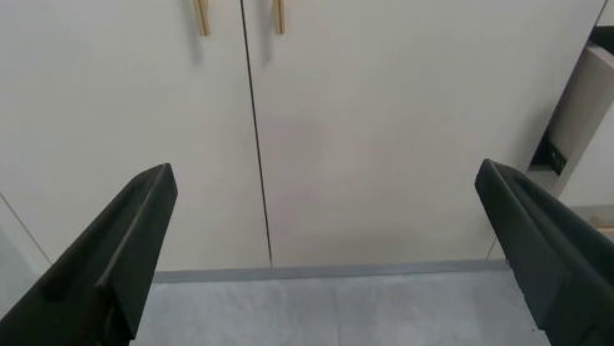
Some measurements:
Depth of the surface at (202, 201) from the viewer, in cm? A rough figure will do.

57

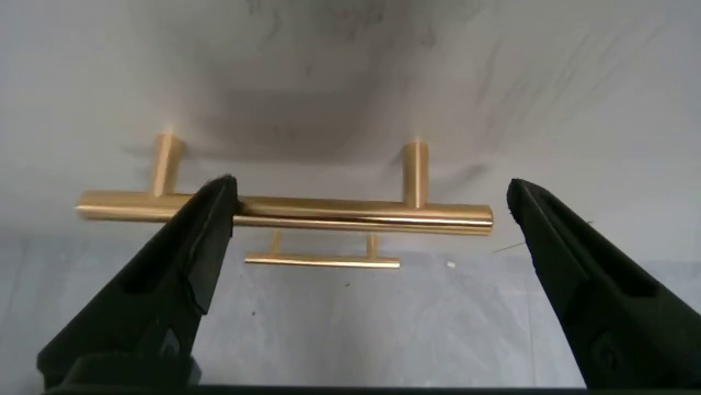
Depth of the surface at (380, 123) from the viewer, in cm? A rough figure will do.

16

